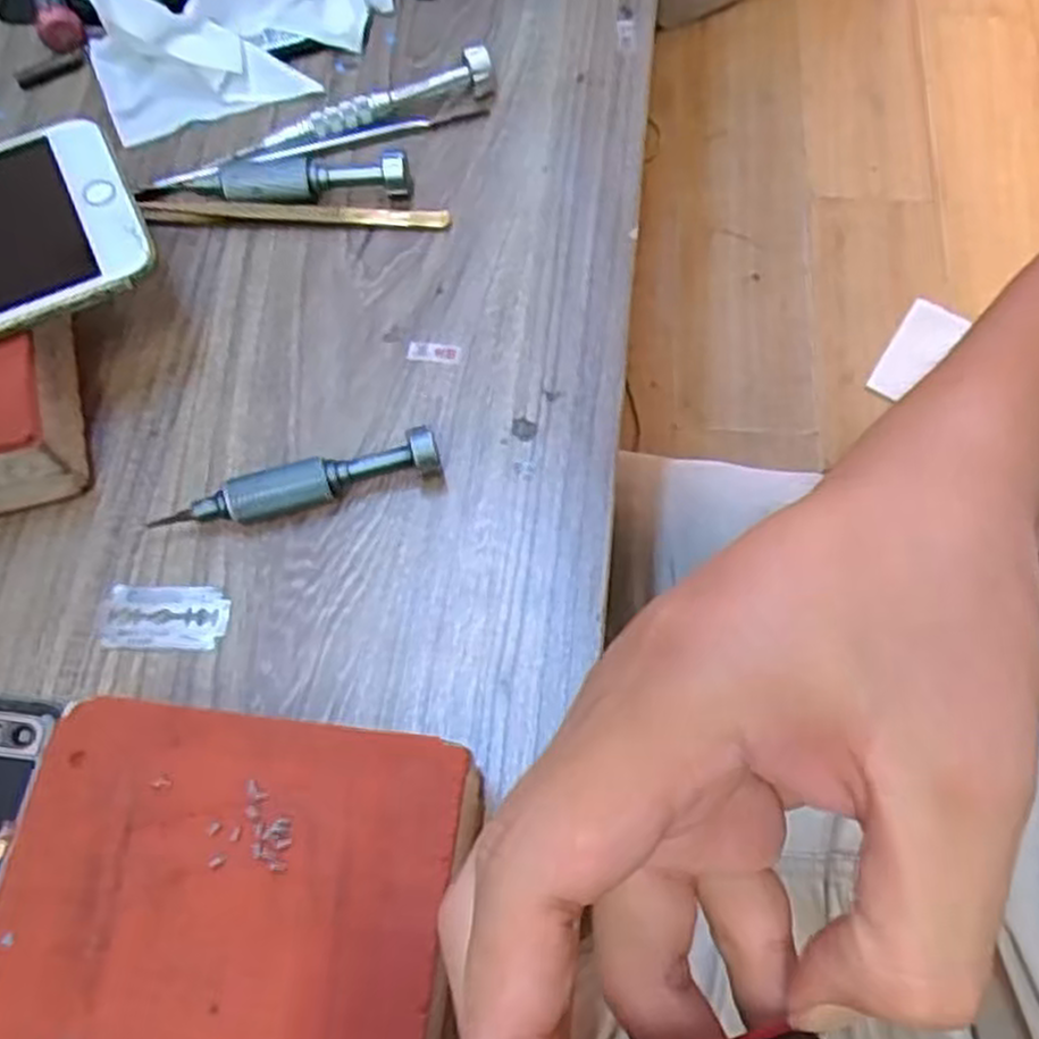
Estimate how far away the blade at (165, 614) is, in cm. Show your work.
Opposite edges: (100, 619), (229, 621)
True span across the line of sight ≈ 4.3 cm
Span in pixels = √((229 - 100)² + (621 - 619)²) = 129 px
Focal length ≈ 900 px
Distance from the camera = focal length × true span / span in pixels = 900 × 4.3 / 129 = 30.0 cm
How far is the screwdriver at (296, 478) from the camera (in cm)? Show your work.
Opposite edges: (147, 526), (439, 448)
True span across the line of sight ≈ 10.3 cm
Span in pixels = √((439 - 147)² + (526 - 448)²) = 302 px
Distance from the camera = focal length × true span / span in pixels = 900 × 10.3 / 302 = 30.7 cm
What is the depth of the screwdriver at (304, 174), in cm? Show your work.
Opposite edges: (167, 187), (413, 180)
True span across the line of sight ≈ 9.8 cm
Span in pixels = √((413 - 167)² + (187 - 180)²) = 246 px
Distance from the camera = focal length × true span / span in pixels = 900 × 9.8 / 246 = 35.9 cm
